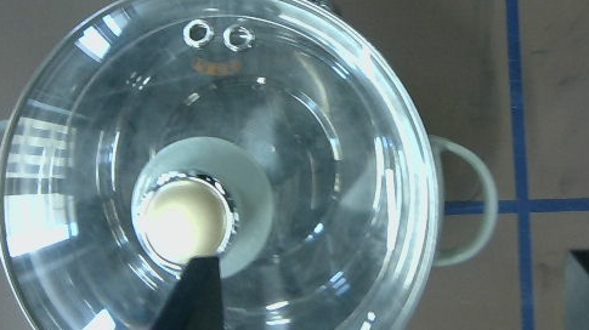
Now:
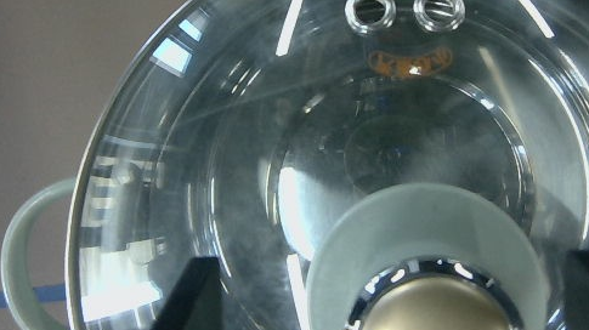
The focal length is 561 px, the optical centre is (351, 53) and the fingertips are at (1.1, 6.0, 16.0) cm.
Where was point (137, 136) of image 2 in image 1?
[54, 101]
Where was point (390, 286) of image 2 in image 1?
[174, 180]
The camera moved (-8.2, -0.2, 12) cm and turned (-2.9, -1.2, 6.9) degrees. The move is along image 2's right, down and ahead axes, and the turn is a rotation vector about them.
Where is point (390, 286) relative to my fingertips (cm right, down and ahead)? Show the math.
Match in image 1: (174, 180)
Lens distortion: small
With the camera's turn undone = (174, 180) rotated by (2.9, 1.2, -6.9) degrees = (203, 169)
Parallax in x = 203 - 390 = -187 px
Pixels from centre = 203 - 351 = -148 px
Depth = (focal length × move right - pixels from centre × move ahead) / parallax = (561 × (-8.2) - (-148) × 12) / (-187) = (-4600.2 - (-1776)) / (-187) = -2824.2 / (-187) = 15.1 cm
Right of the camera = (x - centre x) × depth / focal length = (390 - 351) × 15.1 / 561 = 1.0 cm
Down from the camera = (y - centre y) × depth / focal length = (286 - 53) × 15.1 / 561 = 6.3 cm
Offset = (right, down, depth) - fingertips = (1.0, 6.3, 15.1) - (1.1, 6.0, 16.0) = (-0.1, 0.3, -0.9) cm
Between the fingers? yes
